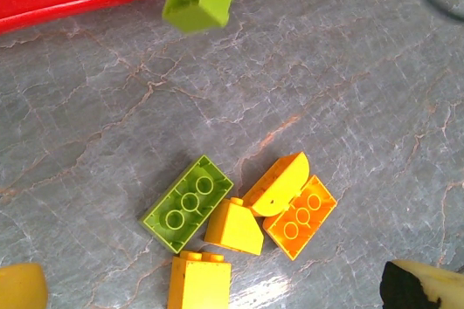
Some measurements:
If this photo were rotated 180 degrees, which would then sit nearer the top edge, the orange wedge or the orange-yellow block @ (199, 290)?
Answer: the orange-yellow block
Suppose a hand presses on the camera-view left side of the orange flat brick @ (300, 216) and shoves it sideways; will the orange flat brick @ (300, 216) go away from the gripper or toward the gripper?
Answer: away from the gripper
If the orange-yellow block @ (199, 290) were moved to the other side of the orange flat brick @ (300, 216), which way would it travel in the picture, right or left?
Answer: right
